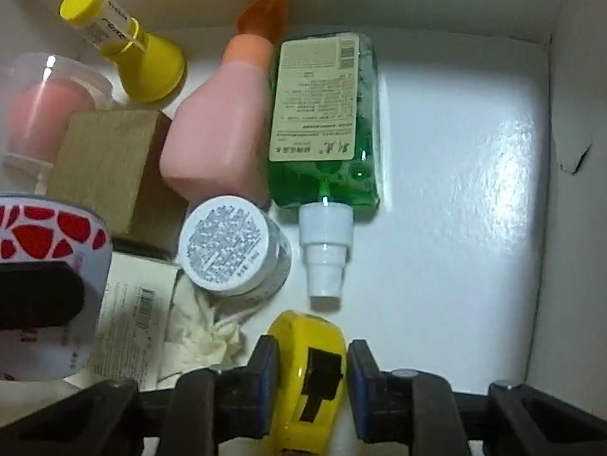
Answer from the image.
- With image rows numbered from the top starting at zero, is the row number of the green bottle seen at column 323, row 134 larger than that of the yellow tape measure?
- No.
- After mirroring the image left-to-right, which would appear higher, the yellow tape measure or the green bottle seen at column 323, row 134?
- The green bottle.
- Sweeping your eyes across from the left edge, would the box seen at column 512, row 248 be seen before or after the midpoint?
- After.
